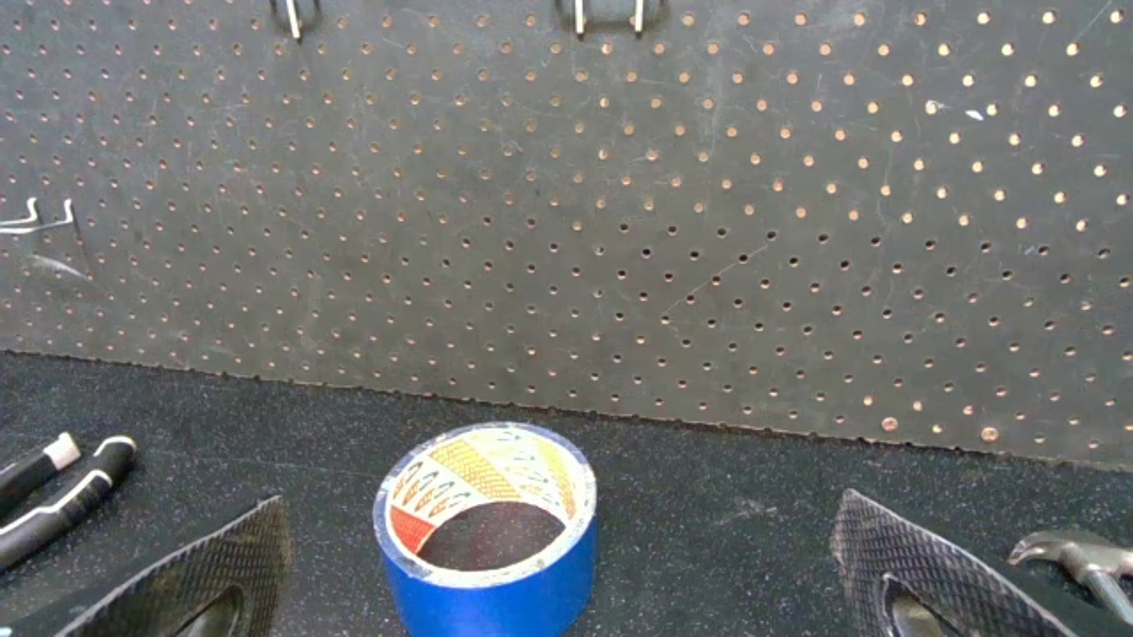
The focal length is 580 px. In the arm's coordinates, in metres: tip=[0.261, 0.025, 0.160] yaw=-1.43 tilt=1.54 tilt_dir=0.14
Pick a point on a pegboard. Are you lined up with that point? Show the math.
Pegboard: pixel (756, 218)
Spot straight below the gripper: below the picture
Offset right in the picture: about 0.094 m
Offset up in the picture: about 0.214 m
Picture right, in the arm's axes = (cos(yaw), sin(yaw)) = (cos(-1.43), sin(-1.43)) = (0.140, -0.990)
Picture up, in the arm's axes = (-sin(yaw), cos(yaw)) = (0.990, 0.140)
Move = offset right * picture right + offset up * picture up = 0.094 * (0.140, -0.990) + 0.214 * (0.990, 0.140) = (0.225, -0.063) m
New position = tip + move = (0.261, 0.025) + (0.225, -0.063) = (0.486, -0.038) m
Distance to move = sqrt(0.225^2 + (-0.063)^2) = 0.234 m
Lined up (within 0.02 m)? 0.234 >= 0.02, so no
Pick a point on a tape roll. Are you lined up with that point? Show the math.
Tape roll: pixel (485, 521)
Spot straight below the gripper: below the picture
Offset right in the picture: about -0.043 m
Offset up in the picture: about 0.130 m
Picture right, in the arm's axes = (cos(yaw), sin(yaw)) = (cos(-1.43), sin(-1.43)) = (0.140, -0.990)
Picture up, in the arm's axes = (-sin(yaw), cos(yaw)) = (0.990, 0.140)
Move = offset right * picture right + offset up * picture up = -0.043 * (0.140, -0.990) + 0.130 * (0.990, 0.140) = (0.123, 0.061) m
New position = tip + move = (0.261, 0.025) + (0.123, 0.061) = (0.384, 0.086) m
Distance to move = sqrt(0.123^2 + 0.061^2) = 0.137 m
Lined up (within 0.02 m)? 0.137 >= 0.02, so no
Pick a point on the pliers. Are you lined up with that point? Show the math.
Pliers: pixel (53, 519)
Spot straight below the gripper: below the picture
Offset right in the picture: about -0.256 m
Offset up in the picture: about 0.123 m
Picture right, in the arm's axes = (cos(yaw), sin(yaw)) = (cos(-1.43), sin(-1.43)) = (0.140, -0.990)
Picture up, in the arm's axes = (-sin(yaw), cos(yaw)) = (0.990, 0.140)
Move = offset right * picture right + offset up * picture up = -0.256 * (0.140, -0.990) + 0.123 * (0.990, 0.140) = (0.086, 0.271) m
New position = tip + move = (0.261, 0.025) + (0.086, 0.271) = (0.347, 0.296) m
Distance to move = sqrt(0.086^2 + 0.271^2) = 0.284 m
Lined up (within 0.02 m)? 0.284 >= 0.02, so no
